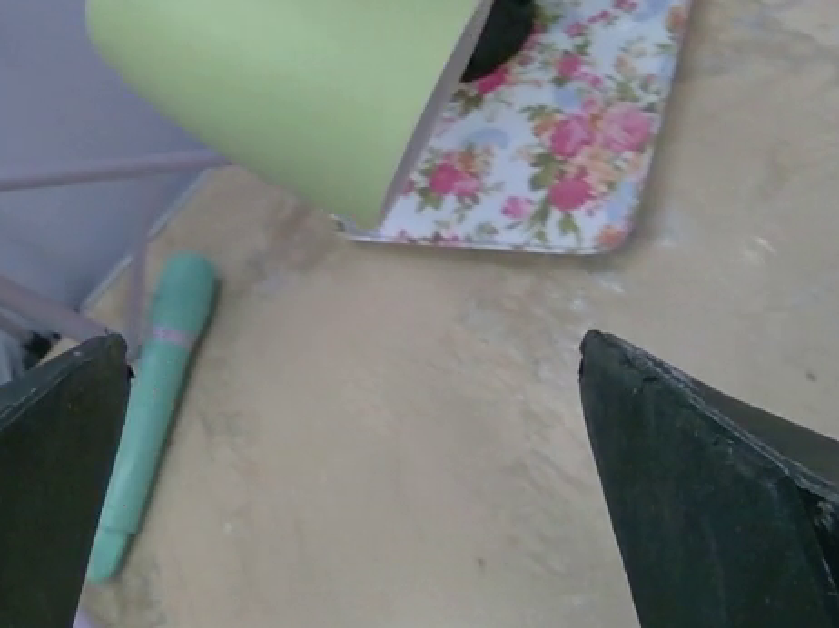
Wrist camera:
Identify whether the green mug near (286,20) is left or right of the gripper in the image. Left
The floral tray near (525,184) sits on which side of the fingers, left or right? Right
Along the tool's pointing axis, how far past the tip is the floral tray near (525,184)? About 27.9 cm
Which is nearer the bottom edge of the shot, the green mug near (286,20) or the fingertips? The fingertips
